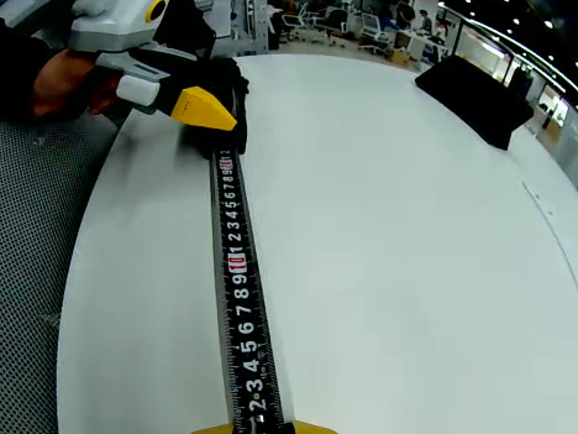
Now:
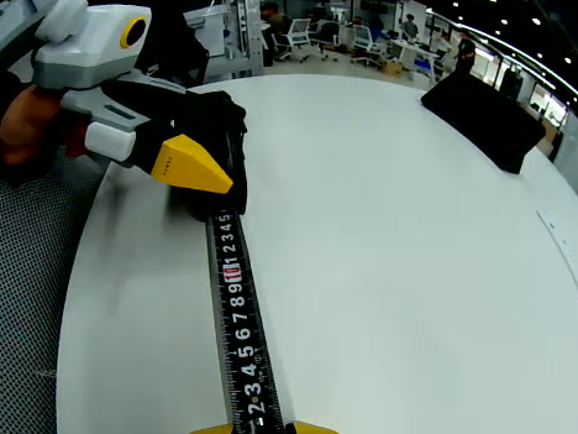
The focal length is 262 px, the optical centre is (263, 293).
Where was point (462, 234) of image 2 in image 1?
[442, 188]
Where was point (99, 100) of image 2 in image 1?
[128, 60]
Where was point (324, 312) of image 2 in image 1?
[310, 232]
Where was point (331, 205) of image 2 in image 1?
[321, 156]
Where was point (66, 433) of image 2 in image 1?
[66, 345]
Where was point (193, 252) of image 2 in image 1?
[199, 187]
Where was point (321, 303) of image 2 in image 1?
[308, 225]
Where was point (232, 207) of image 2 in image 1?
[235, 151]
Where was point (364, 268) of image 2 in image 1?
[347, 203]
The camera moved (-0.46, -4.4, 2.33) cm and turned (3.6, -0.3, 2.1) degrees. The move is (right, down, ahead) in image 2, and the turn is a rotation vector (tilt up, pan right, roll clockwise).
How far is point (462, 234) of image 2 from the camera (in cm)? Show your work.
Same point in image 1: (442, 188)
Lens distortion: too large to triangulate
Depth by eye ≈ 18.2 cm
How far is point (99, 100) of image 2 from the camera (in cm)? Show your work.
Same point in image 1: (128, 60)
Lens distortion: too large to triangulate
Depth by eye ≈ 11.9 cm
